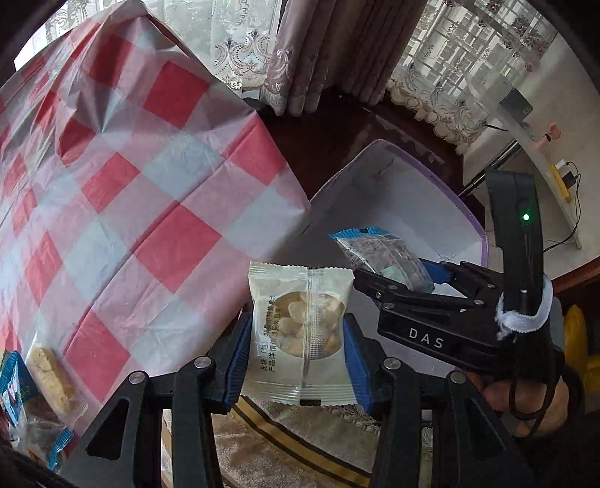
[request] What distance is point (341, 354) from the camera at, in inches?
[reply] 4.0 inches.
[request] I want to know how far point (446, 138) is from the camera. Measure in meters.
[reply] 1.187 meters.
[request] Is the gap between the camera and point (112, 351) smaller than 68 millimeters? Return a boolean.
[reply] False
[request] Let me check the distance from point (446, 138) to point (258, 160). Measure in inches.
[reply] 65.2 inches.
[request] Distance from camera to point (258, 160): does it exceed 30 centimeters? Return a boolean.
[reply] False
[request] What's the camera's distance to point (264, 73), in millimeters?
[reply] 840 millimeters.
